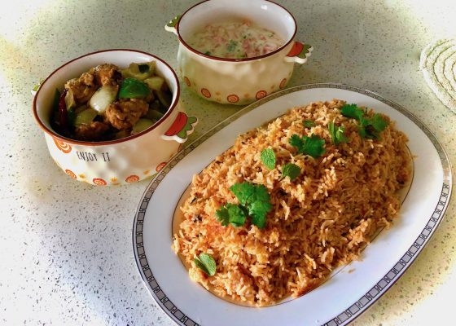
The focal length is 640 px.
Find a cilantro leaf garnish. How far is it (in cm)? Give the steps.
Location: (247, 205)
Opposite edges: (219, 220), (269, 194)
Span in the image = √((269 − 219)² + (220 − 194)²) = 56 px
True span ≈ 5.2 cm
Depth = focal length × true span / span in the image = 640 × 5.2 / 56 = 59.4 cm
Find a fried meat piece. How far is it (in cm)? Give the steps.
Location: (125, 112)
Opposite edges: (105, 120), (147, 105)
Span in the image = √((147 − 105)² + (120 − 105)²) = 45 px
True span ≈ 4.6 cm
Depth = focal length × true span / span in the image = 640 × 4.6 / 45 = 65.4 cm
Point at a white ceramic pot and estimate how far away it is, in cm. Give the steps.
Location: (119, 151)
Opposite edges: (34, 112), (184, 141)
Span in the image = √((184 − 34)² + (141 − 112)²) = 153 px
True span ≈ 15.7 cm
Depth = focal length × true span / span in the image = 640 × 15.7 / 153 = 65.7 cm
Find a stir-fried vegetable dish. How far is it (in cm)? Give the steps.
Location: (111, 103)
Opposite edges: (50, 118), (168, 88)
Span in the image = √((168 − 50)² + (118 − 88)²) = 122 px
True span ≈ 12.7 cm
Depth = focal length × true span / span in the image = 640 × 12.7 / 122 = 66.6 cm
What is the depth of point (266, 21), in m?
0.793
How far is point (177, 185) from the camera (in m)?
0.669
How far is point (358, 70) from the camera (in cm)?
83.8
